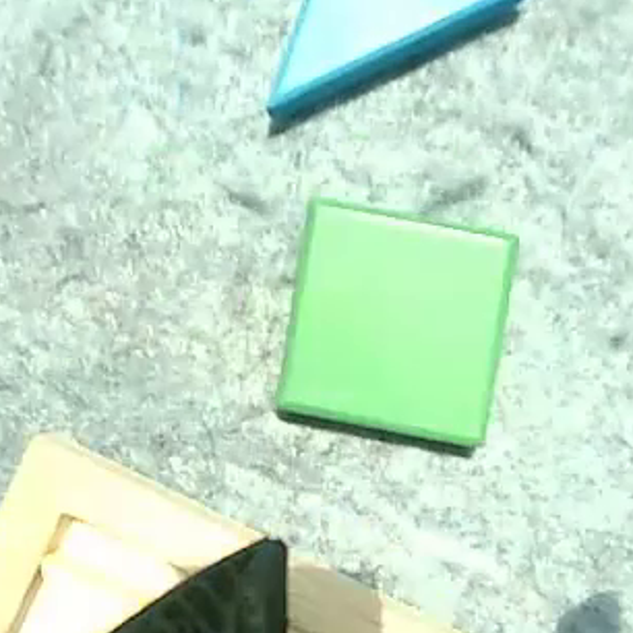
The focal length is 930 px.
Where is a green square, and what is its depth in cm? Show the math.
Pixel: (400, 298)
Edges: (377, 427), (416, 218)
Size in the image = √((416 − 377)² + (427 − 218)²) = 213 px
Actual size ≈ 3.5 cm
Depth = focal length × actual size ÷ size in the image = 930 × 3.5 ÷ 213 = 15.3 cm
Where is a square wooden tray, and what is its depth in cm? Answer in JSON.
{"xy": [79, 520], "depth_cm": 15.8}
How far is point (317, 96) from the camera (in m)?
0.156
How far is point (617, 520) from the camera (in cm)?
16.0
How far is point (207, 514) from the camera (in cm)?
15.9
